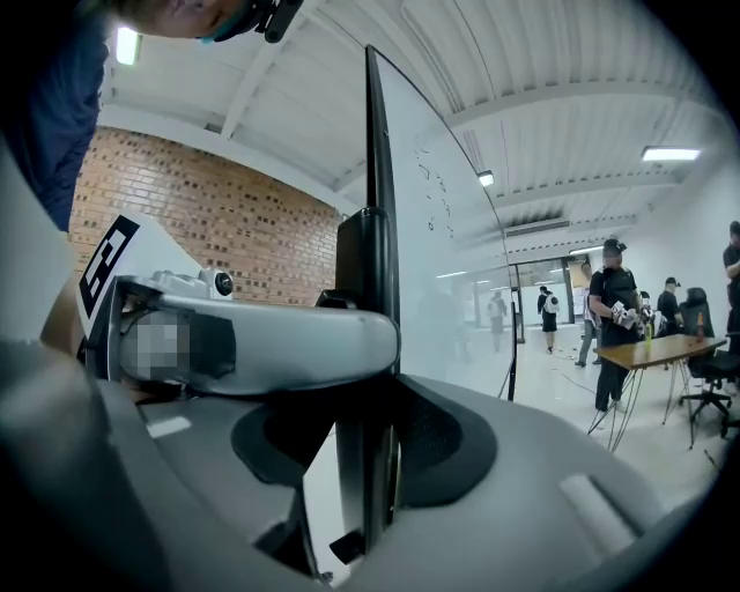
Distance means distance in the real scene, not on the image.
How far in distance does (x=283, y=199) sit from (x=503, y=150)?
228.1cm

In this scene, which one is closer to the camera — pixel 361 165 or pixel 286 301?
pixel 286 301

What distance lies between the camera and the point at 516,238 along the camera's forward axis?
2.58m

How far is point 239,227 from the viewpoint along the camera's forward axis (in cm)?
108.2

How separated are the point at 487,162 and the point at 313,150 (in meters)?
1.89

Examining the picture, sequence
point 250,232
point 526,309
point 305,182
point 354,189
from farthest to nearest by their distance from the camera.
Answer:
1. point 526,309
2. point 354,189
3. point 305,182
4. point 250,232

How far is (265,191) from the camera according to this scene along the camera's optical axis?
123.0cm

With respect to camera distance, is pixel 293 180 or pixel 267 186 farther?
pixel 293 180

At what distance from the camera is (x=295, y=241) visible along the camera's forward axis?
145.0 centimetres

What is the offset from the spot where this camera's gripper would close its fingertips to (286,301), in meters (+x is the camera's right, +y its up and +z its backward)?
(-0.685, -0.028, -1.236)

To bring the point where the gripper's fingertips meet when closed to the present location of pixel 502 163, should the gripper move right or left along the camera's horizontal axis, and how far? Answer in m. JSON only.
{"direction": "right", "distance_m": 1.510}

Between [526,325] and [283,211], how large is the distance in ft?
17.55

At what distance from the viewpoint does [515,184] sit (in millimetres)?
1702

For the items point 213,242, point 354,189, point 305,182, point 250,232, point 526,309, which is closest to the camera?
point 213,242

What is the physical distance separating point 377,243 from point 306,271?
5.058 ft

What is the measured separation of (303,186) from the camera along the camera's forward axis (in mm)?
1539

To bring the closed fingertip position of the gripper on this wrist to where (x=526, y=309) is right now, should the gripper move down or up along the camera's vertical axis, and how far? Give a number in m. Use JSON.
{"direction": "down", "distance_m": 0.402}

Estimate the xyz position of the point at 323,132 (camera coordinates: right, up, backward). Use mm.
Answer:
(-436, 1461, -1239)

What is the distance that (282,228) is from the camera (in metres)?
1.36

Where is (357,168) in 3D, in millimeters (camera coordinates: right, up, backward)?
(-141, 1356, -1681)

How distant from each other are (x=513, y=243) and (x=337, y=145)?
4.28 metres

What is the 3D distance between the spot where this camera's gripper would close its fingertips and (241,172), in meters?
1.75

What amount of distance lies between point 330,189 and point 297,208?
571 millimetres

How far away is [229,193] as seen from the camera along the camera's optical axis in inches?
39.50

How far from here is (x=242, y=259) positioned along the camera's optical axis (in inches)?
43.16

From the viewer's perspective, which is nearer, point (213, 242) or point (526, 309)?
point (213, 242)

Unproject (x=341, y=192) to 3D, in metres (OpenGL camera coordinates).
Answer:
(-0.344, 1.175, -1.892)
